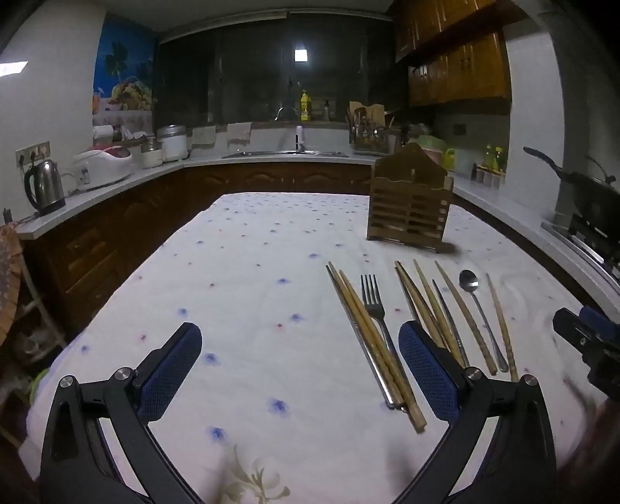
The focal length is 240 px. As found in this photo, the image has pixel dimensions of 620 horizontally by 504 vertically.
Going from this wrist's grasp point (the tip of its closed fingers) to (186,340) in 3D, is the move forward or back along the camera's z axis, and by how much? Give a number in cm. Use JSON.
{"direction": "back", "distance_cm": 4.2}

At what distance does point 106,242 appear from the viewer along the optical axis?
754mm

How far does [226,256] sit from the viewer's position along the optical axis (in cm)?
40.3

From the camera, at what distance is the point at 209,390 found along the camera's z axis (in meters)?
0.168

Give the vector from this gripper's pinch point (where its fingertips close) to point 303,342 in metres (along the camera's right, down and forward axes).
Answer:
(0.005, 0.050, 0.089)

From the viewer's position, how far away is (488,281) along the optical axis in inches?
10.67

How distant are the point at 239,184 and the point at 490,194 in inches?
53.00

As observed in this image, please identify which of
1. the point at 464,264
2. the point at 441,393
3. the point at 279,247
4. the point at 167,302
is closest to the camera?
the point at 441,393

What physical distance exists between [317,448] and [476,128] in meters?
1.837

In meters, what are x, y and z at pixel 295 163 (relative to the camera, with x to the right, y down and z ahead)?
(-0.021, -0.537, 1.332)

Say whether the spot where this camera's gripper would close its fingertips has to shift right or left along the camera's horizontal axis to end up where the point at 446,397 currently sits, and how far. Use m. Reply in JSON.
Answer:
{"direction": "right", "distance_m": 0.050}

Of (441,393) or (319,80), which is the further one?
(319,80)

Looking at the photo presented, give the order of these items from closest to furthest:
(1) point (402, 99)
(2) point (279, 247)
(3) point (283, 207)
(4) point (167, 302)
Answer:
(4) point (167, 302)
(2) point (279, 247)
(3) point (283, 207)
(1) point (402, 99)

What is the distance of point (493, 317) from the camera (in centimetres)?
20.9

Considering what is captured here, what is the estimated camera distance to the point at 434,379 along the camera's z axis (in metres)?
0.068

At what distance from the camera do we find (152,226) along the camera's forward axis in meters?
1.089

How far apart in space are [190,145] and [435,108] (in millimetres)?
2088

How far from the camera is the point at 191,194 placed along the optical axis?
1.442m

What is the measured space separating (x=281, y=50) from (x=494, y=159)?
191.3 cm

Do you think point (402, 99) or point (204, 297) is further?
point (402, 99)

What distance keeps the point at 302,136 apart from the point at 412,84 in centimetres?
104.3

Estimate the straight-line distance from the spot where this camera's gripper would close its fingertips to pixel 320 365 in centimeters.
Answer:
8.9

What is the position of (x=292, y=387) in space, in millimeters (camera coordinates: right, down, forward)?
(-5, 107, 173)

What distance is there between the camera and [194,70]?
1.634m

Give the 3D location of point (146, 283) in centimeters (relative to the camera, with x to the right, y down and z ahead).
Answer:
(-24.4, 4.7, 32.6)

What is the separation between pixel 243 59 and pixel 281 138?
0.941 m

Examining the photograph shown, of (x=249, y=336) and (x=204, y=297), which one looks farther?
(x=204, y=297)
